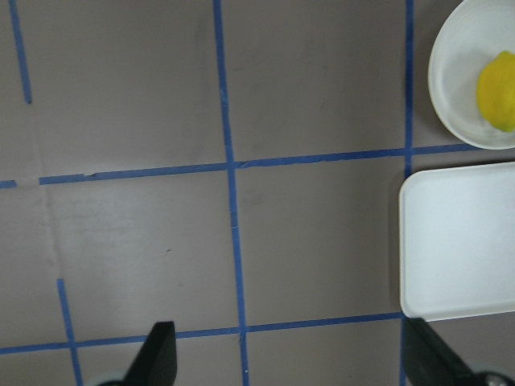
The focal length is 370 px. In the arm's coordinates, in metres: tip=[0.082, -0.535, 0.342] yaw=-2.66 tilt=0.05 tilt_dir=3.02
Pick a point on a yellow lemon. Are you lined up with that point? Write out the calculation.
Yellow lemon: pixel (496, 82)
Where the gripper would land: (257, 200)
Gap right in the image: about 0.281 m
Gap up in the image: about 0.140 m
Image right, in the arm's axes = (cos(yaw), sin(yaw)) = (cos(-2.66), sin(-2.66)) = (-0.886, -0.463)
Image up, in the arm's axes = (-sin(yaw), cos(yaw)) = (0.463, -0.886)
Move = gap right * image right + gap up * image up = 0.281 * (-0.886, -0.463) + 0.140 * (0.463, -0.886) = (-0.184, -0.254) m
New position = tip + move = (0.082, -0.535) + (-0.184, -0.254) = (-0.102, -0.789) m
Distance to move = sqrt((-0.184)^2 + (-0.254)^2) = 0.314 m
Lined up (within 0.02 m)? 0.314 >= 0.02, so no
